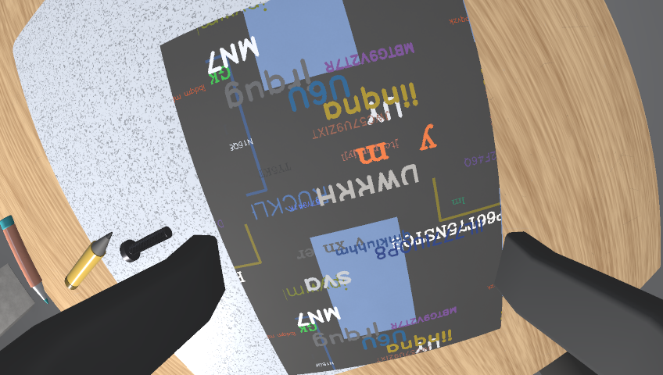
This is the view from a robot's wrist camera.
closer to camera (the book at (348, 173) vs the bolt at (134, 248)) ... The book.
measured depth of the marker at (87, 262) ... 7.1 inches.
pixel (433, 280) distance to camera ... 6.5 inches.
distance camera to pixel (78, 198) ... 7.1 inches.
